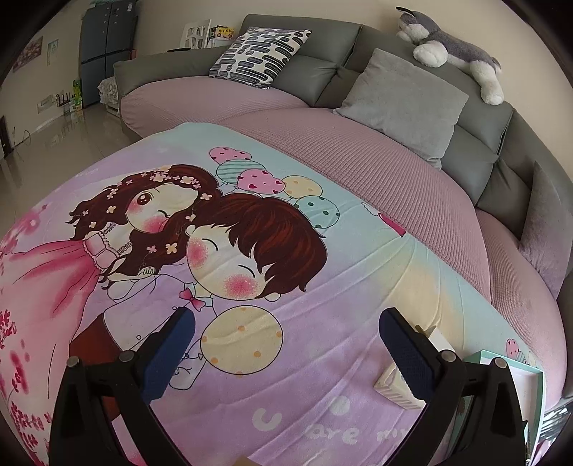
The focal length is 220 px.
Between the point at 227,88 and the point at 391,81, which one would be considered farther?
the point at 227,88

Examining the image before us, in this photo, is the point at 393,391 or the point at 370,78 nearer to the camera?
the point at 393,391

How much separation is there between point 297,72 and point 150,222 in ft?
3.08

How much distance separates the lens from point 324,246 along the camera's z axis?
0.786ft

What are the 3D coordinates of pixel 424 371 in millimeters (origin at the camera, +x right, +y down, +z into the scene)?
(53, 47, 61)

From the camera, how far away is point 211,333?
0.16 metres

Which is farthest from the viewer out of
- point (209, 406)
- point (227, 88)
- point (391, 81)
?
point (227, 88)

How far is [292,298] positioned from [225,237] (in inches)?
3.54

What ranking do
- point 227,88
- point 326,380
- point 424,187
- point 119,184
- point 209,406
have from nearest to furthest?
point 209,406 → point 326,380 → point 119,184 → point 424,187 → point 227,88

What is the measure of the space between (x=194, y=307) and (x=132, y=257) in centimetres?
8.7

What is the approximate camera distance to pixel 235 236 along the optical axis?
221 millimetres

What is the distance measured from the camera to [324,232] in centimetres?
25.4

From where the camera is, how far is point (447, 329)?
7.92 inches

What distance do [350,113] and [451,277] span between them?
1.935 ft

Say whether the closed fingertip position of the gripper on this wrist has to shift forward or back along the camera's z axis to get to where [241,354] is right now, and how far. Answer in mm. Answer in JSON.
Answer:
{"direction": "forward", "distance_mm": 28}

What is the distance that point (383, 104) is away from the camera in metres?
0.55

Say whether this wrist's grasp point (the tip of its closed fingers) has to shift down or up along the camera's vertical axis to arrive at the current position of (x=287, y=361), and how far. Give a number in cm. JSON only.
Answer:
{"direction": "down", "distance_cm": 5.8}

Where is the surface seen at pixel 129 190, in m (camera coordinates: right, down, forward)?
(-0.202, -0.073, 0.226)

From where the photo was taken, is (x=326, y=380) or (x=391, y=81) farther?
(x=391, y=81)

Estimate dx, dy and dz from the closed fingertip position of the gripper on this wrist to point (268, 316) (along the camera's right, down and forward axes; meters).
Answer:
(-0.015, 0.024, 0.051)

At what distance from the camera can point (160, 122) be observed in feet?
1.84

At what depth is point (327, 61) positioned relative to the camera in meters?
0.72

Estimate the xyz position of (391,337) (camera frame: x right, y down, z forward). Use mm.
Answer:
(52, 44, 92)

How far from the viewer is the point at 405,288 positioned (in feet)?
0.74

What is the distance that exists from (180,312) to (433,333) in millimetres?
222

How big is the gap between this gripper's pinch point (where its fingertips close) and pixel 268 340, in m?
0.06

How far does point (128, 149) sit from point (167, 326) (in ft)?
1.21
